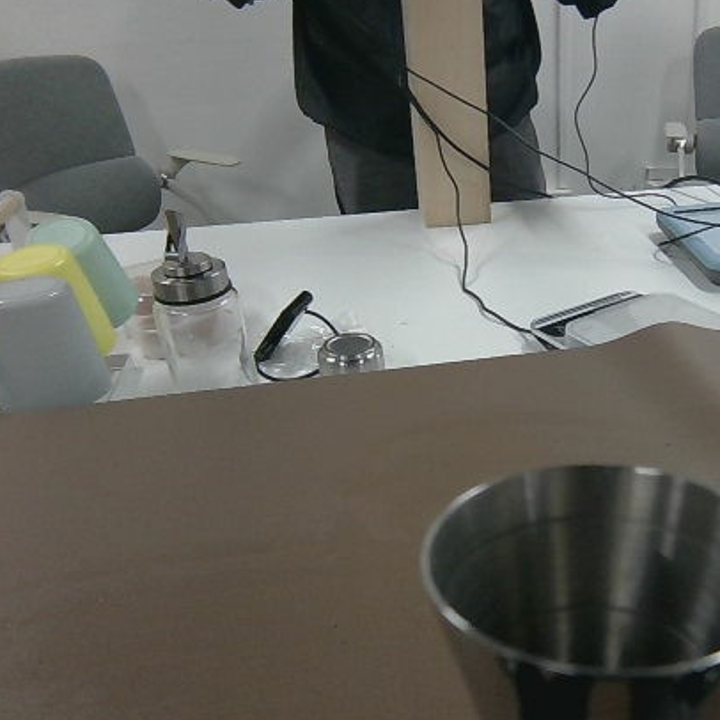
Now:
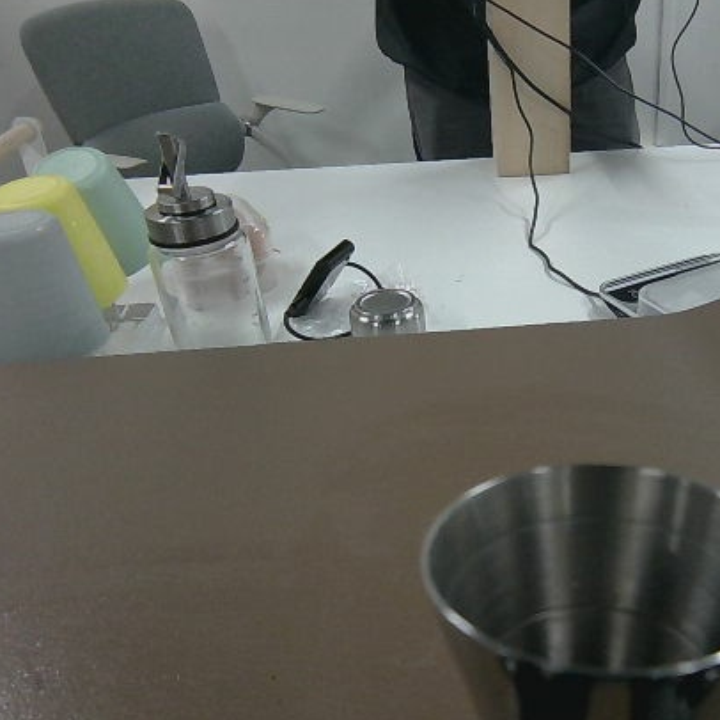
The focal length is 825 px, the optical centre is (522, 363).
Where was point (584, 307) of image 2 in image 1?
[518, 343]
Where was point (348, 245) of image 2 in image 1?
[307, 295]
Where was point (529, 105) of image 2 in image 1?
[453, 164]
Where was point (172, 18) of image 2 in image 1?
[86, 76]
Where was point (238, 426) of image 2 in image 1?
[259, 451]
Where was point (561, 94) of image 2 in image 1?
[480, 153]
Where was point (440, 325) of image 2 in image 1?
[395, 362]
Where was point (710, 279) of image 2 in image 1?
[623, 314]
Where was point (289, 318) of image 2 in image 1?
[259, 362]
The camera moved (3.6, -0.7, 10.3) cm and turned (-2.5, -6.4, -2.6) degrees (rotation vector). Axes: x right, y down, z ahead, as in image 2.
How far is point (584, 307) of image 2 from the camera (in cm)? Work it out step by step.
Match in image 1: (518, 343)
Lens distortion: small
Corrected for the turn = (518, 343) rotated by (2.5, 6.4, 2.6) degrees = (612, 309)
Disparity in x = 612 - 584 = 28 px
Pixels from centre = 612 - 522 = 90 px
Depth = (focal length · move right - pixels from centre · move ahead) / disparity = (825 · 3.6 - 90 · 10.3) / 28 = (2970 - 927) / 28 = 2043 / 28 = 73.0 cm
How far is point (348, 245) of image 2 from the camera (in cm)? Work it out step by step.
Match in image 1: (307, 295)
Lens distortion: small
Corrected for the turn = (307, 295) rotated by (2.5, 6.4, 2.6) degrees = (406, 253)
Disparity in x = 406 - 348 = 58 px
Pixels from centre = 406 - 522 = -116 px
Depth = (focal length · move right - pixels from centre · move ahead) / disparity = (825 · 3.6 - (-116) · 10.3) / 58 = (2970 - (-1194.8)) / 58 = 4164.8 / 58 = 71.8 cm
